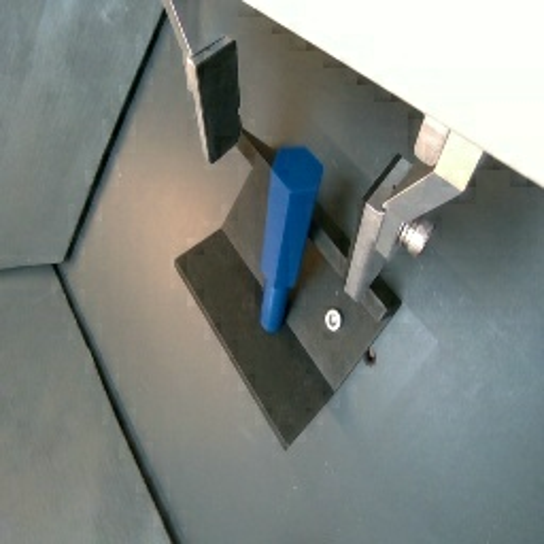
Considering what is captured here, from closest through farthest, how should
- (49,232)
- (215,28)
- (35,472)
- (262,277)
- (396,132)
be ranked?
(396,132), (262,277), (215,28), (35,472), (49,232)

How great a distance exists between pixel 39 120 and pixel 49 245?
97mm

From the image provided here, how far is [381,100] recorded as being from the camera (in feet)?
0.65

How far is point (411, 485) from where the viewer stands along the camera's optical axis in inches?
7.42

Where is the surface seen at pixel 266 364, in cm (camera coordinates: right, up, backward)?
(0.0, -4.3, -20.6)

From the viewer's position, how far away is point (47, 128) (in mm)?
308

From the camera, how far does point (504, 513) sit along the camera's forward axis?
16.7 cm

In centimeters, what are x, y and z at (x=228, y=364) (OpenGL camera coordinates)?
(-2.9, -5.3, -25.4)

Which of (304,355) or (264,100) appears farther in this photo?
(264,100)

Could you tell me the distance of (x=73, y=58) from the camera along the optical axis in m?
0.29

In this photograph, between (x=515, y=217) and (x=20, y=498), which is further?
(x=20, y=498)

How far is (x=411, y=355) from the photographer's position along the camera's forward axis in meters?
0.19

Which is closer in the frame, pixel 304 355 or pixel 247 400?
pixel 304 355

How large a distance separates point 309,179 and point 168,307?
0.19 m

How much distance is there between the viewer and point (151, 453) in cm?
29.5

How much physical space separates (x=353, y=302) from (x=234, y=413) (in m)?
0.11

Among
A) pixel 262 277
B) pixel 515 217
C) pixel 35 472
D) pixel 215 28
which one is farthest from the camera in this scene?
pixel 35 472

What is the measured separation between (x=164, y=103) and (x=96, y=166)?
91 millimetres

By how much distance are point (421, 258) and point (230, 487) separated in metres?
0.18

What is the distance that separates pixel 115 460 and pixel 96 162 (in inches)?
8.31

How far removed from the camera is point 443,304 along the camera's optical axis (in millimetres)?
181

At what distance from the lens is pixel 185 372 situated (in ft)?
0.90

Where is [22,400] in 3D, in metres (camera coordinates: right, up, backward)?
(-0.228, -0.091, -0.308)
